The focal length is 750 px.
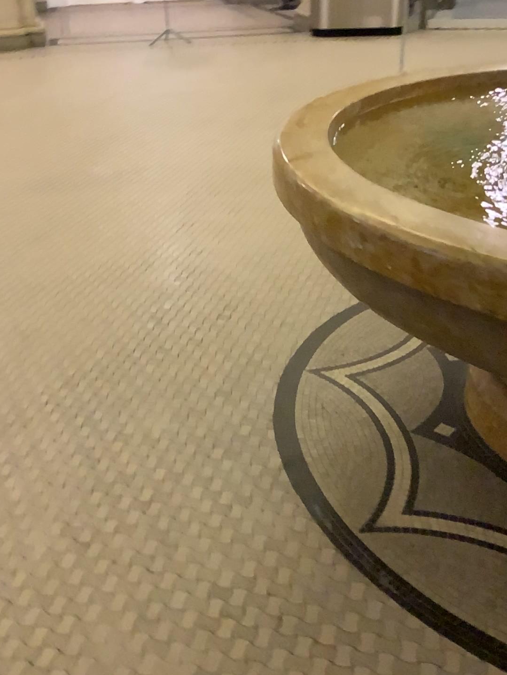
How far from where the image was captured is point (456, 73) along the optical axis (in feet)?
7.98

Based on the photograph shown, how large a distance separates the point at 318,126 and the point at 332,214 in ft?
2.04

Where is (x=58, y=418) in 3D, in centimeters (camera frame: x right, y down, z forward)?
(-56, 23, 215)

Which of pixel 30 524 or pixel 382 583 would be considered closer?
pixel 382 583

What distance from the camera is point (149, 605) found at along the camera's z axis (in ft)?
5.13

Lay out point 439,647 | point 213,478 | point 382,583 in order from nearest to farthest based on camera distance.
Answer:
point 439,647 < point 382,583 < point 213,478

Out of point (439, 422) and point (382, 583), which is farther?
point (439, 422)

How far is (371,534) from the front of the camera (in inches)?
67.8

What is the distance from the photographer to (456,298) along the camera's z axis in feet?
3.85

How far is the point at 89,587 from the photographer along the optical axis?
5.27 ft

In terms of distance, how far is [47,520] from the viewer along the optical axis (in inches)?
70.2

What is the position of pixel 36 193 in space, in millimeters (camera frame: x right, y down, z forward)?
(-1169, -780, 3996)

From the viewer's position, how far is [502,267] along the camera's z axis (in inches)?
43.2

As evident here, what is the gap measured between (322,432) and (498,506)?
500mm

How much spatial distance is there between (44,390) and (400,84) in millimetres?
1444

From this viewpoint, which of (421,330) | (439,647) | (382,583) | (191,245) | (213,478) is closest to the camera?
(421,330)

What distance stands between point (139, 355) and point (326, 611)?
1.18 metres

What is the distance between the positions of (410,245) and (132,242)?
2.31 meters

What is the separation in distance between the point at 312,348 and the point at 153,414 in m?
0.55

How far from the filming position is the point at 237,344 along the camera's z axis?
2.51 meters

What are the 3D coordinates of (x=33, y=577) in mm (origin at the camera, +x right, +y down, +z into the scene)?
(-476, 518, 1632)

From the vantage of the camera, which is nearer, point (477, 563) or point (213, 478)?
point (477, 563)

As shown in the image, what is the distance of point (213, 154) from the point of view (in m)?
4.58
